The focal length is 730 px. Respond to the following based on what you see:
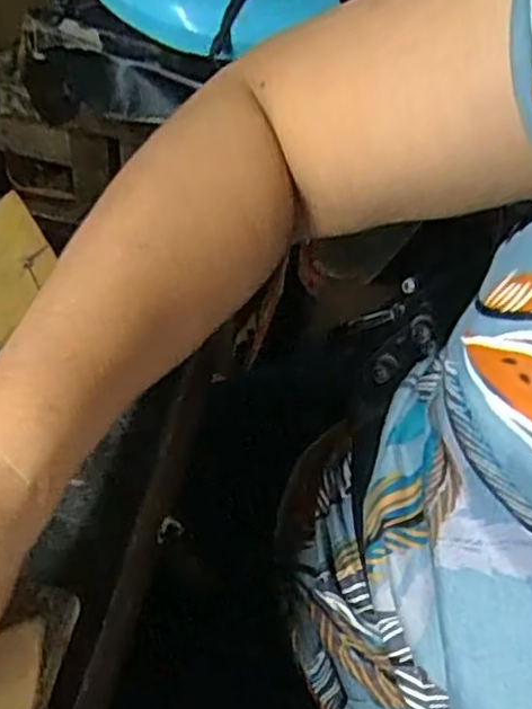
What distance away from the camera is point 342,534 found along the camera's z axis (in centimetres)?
40.3

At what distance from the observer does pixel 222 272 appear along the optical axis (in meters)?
0.318

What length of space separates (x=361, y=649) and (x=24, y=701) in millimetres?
190

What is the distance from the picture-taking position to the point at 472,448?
0.931 ft

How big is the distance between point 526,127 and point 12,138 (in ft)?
2.807

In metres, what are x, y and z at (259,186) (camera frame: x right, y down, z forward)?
(-0.003, -0.065, 0.324)

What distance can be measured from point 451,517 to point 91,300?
178mm

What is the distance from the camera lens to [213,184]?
0.311 meters

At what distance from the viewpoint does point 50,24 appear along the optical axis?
0.713 metres

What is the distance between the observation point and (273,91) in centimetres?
33.0

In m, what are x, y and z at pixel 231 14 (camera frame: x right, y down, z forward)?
(-0.030, -0.267, 0.670)

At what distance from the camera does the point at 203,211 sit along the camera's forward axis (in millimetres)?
309

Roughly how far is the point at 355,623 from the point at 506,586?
0.113 m

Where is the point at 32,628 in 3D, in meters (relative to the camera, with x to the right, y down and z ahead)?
(-0.084, 0.098, 0.242)

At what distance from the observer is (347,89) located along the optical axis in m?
0.309

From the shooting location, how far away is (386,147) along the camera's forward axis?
11.98 inches
